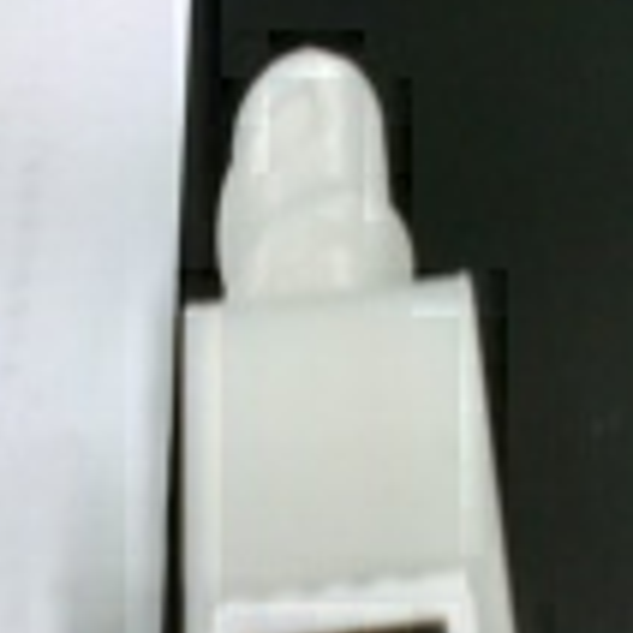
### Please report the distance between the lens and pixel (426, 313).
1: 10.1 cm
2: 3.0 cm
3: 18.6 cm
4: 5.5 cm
1

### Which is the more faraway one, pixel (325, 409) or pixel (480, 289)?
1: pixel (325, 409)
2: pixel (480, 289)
2

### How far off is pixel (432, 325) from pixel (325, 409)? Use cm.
1.3 cm

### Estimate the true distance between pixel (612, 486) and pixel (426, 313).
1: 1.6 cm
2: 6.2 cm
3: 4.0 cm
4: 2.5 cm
3

